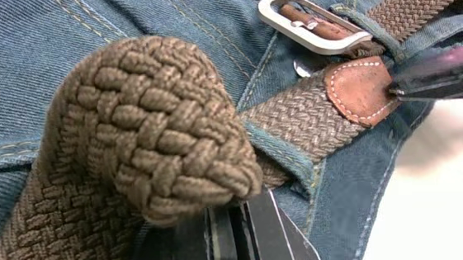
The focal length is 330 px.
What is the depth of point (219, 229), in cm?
6.8
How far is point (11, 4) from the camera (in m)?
0.114
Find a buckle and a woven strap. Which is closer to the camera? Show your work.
Buckle: pixel (299, 31), depth ≈ 13.1 cm
Woven strap: pixel (144, 139), depth ≈ 5.6 cm
Depths: 5.6 < 13.1
Answer: woven strap
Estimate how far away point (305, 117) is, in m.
0.124
